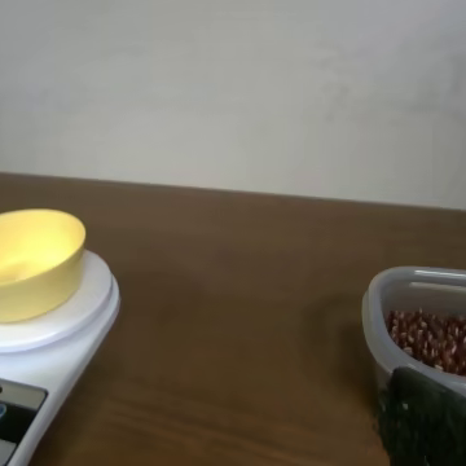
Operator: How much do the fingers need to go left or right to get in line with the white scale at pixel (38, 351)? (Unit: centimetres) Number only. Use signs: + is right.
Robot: -11.5
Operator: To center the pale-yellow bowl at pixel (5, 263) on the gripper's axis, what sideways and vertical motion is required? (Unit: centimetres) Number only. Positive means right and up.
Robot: [-17.1, -11.7]
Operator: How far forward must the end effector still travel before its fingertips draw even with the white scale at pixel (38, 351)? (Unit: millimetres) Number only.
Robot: 179
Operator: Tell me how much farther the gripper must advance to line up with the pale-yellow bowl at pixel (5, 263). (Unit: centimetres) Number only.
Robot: 26.9
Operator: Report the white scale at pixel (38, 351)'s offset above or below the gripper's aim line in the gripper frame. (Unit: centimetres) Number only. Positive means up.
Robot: -14.4
